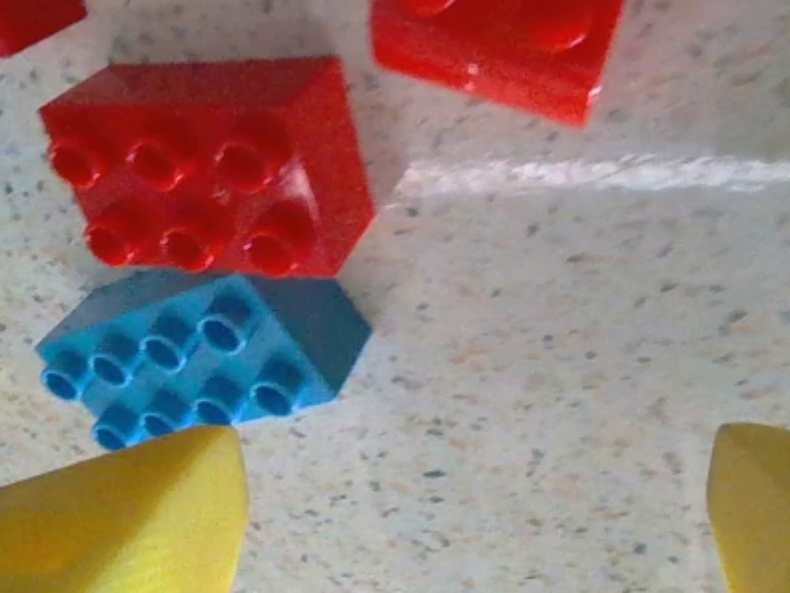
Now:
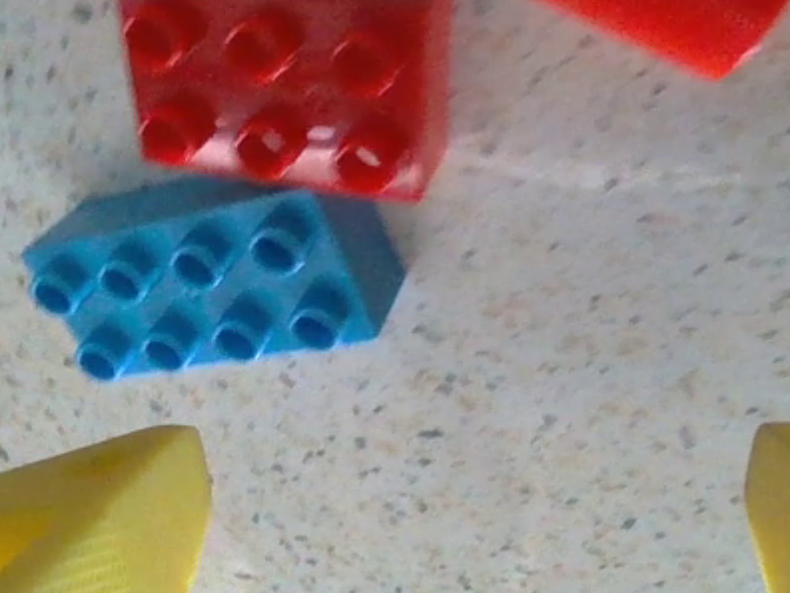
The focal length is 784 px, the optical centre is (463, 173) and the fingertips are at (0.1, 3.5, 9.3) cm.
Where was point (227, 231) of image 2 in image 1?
[185, 317]
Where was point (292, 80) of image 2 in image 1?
[191, 185]
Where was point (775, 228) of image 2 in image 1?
[702, 255]
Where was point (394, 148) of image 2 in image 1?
[292, 232]
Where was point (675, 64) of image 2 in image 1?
[547, 117]
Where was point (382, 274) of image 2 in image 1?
[338, 337]
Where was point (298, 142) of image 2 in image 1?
[218, 234]
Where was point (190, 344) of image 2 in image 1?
[180, 417]
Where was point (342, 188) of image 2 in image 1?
[261, 272]
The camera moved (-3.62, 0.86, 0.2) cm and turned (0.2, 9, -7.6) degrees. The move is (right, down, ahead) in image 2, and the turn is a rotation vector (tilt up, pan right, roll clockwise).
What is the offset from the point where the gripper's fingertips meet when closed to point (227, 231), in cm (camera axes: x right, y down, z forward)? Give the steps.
Same point in image 1: (185, 317)
Lens distortion: small
With the camera's turn undone = (185, 317) rotated by (-0.2, -9, 7.6) degrees = (18, 281)
Parallax in x = 18 − 227 = -209 px
Pixels from centre = 18 − 463 = -445 px
Depth = (focal length × move right − pixels from centre × move ahead) / parallax = (784 × (-3.62) − (-445) × 0.2) / (-209) = (-2838.08 − (-89)) / (-209) = -2749.08 / (-209) = 13.2 cm
Right of the camera = (x − centre x) × depth / focal length = (227 − 463) × 13.2 / 784 = -4.0 cm
Down from the camera = (y − centre y) × depth / focal length = (231 − 173) × 13.2 / 784 = 1.0 cm
Offset = (right, down, depth) − fingertips = (-4.0, 1.0, 13.2) − (0.1, 3.5, 9.3) = (-4.1, -2.5, 3.9) cm
Between the fingers? no
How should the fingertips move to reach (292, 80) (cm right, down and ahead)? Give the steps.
Same point in image 1: (191, 185)
Lens distortion: small
With the camera's turn undone = (191, 185) rotated by (-0.2, -9, 7.6) degrees = (45, 141)
Parallax in x = 45 − 292 = -247 px
Pixels from centre = 45 − 463 = -418 px
Depth = (focal length × move right − pixels from centre × move ahead) / parallax = (784 × (-3.62) − (-418) × 0.2) / (-247) = (-2838.08 − (-83.6)) / (-247) = -2754.48 / (-247) = 11.2 cm
Right of the camera = (x − centre x) × depth / focal length = (292 − 463) × 11.2 / 784 = -2.4 cm
Down from the camera = (y − centre y) × depth / focal length = (80 − 173) × 11.2 / 784 = -1.3 cm
Offset = (right, down, depth) − fingertips = (-2.4, -1.3, 11.2) − (0.1, 3.5, 9.3) = (-2.5, -4.8, 1.9) cm
Between the fingers? no
